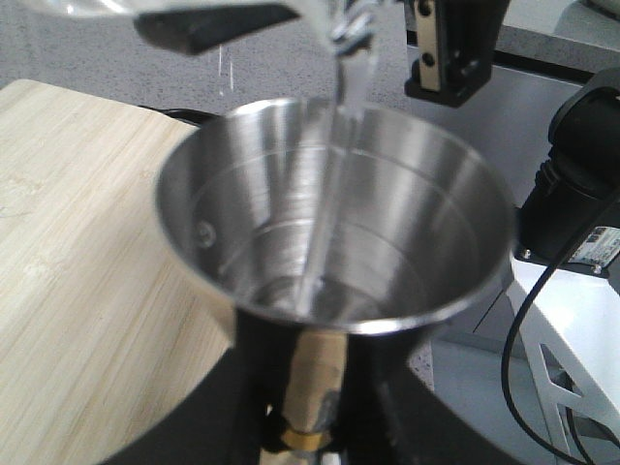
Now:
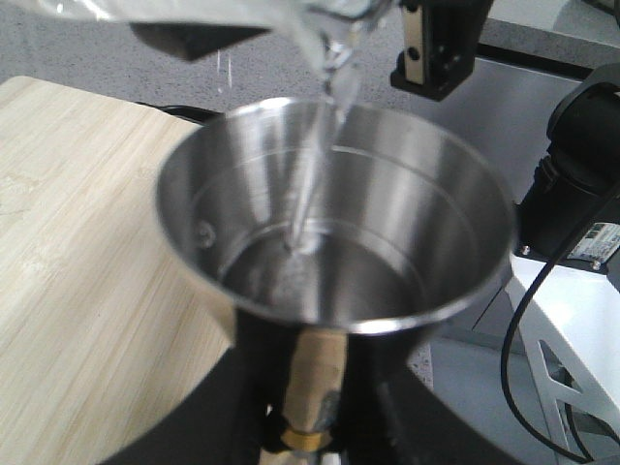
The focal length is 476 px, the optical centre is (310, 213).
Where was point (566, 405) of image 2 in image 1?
[567, 409]
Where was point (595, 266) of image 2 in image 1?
[596, 270]
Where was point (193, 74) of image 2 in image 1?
[195, 77]
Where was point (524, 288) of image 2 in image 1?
[525, 291]
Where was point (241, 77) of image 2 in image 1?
[243, 80]
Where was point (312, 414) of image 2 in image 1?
on the gripper
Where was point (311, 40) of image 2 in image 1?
moved
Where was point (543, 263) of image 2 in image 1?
[544, 267]
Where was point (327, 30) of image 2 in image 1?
moved
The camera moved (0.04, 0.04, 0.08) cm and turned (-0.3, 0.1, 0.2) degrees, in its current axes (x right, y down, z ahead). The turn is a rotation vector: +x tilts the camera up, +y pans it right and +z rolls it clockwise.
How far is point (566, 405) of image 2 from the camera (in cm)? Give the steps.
Same point in image 1: (567, 409)
Lens distortion: small
Corrected for the turn = (567, 409) rotated by (0.3, -0.1, -0.2) degrees = (566, 405)
Parallax in x = 566 − 566 = 0 px, too small to triangulate
Depth ≈ 44.2 cm
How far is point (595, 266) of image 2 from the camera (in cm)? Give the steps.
Same point in image 1: (596, 270)
Lens distortion: small
Corrected for the turn = (596, 270) rotated by (0.3, -0.1, -0.2) degrees = (595, 266)
Parallax in x = 595 − 595 = 0 px, too small to triangulate
Depth ≈ 44.0 cm
